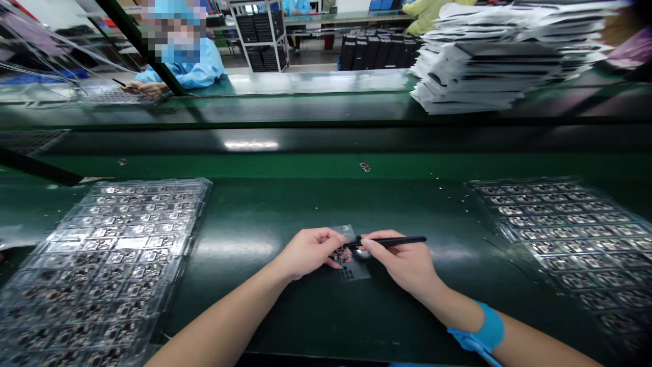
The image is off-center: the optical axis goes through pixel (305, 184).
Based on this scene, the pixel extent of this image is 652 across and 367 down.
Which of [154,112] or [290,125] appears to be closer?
[290,125]

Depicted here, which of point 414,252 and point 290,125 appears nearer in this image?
point 414,252

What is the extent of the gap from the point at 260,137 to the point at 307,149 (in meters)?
0.192

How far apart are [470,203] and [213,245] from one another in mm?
566

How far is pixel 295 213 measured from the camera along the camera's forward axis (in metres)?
0.362

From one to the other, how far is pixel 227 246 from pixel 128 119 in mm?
1236

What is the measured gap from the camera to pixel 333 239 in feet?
0.855

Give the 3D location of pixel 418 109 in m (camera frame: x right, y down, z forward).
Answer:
(0.473, -0.417, 0.677)

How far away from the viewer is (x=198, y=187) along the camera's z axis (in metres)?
0.401

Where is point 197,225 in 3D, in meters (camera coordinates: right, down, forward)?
(-0.239, 0.120, 0.360)

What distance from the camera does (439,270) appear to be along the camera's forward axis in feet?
0.945

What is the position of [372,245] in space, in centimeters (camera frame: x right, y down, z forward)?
(10.0, 11.9, 24.1)

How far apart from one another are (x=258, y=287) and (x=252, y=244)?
0.117 meters

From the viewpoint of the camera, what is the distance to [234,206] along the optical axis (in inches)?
15.15

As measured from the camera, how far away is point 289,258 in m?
0.233

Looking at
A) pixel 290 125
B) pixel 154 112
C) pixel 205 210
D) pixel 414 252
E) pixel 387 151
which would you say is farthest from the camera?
pixel 154 112

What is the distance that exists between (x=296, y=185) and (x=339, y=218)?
0.483 ft

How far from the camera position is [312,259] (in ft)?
0.766

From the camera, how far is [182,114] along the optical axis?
0.915m

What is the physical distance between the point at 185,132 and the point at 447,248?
91.1 cm

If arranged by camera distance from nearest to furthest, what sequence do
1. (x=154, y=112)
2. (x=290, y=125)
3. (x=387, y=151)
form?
1. (x=387, y=151)
2. (x=290, y=125)
3. (x=154, y=112)

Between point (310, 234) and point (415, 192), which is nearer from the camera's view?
point (310, 234)

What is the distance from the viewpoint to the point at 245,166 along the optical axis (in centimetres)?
47.0
